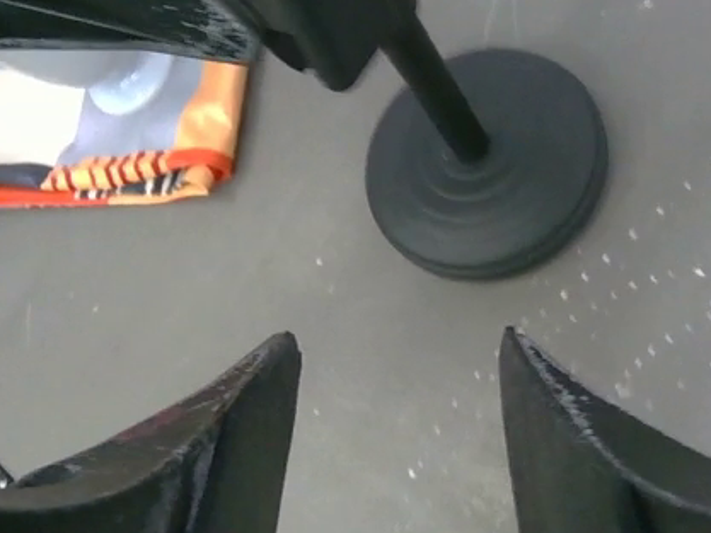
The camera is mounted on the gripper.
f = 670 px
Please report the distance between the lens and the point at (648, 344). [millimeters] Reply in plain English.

263 mm or so.

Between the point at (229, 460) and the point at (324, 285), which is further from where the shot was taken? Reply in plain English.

Looks like the point at (324, 285).

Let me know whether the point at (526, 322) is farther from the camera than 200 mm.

yep

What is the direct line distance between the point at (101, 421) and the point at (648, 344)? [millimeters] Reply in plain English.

About 282 mm, straight-line.

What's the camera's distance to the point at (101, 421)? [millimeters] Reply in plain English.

Depth: 372 mm.

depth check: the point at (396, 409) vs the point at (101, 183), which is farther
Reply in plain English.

The point at (101, 183) lies farther out.

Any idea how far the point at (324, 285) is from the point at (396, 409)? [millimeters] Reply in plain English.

72 mm

